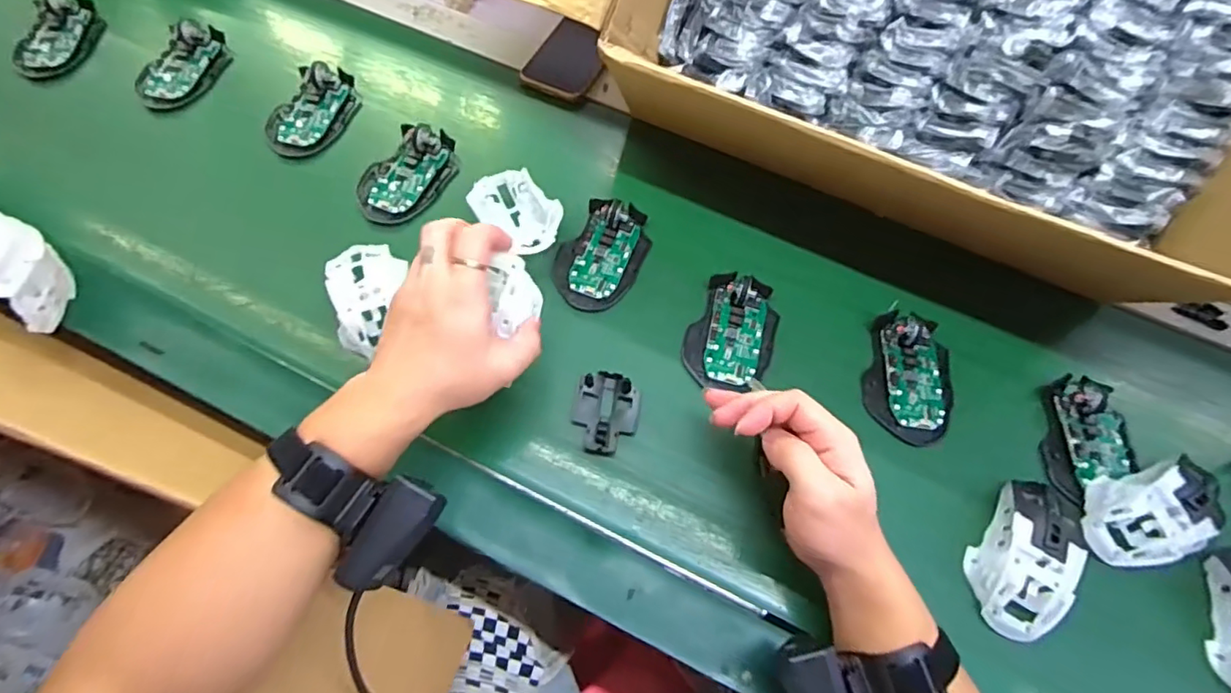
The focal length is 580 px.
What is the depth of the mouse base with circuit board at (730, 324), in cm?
49.5
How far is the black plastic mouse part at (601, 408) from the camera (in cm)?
46.8
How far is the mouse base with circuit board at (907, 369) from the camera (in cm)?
49.1
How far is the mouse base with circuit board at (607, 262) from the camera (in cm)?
52.7
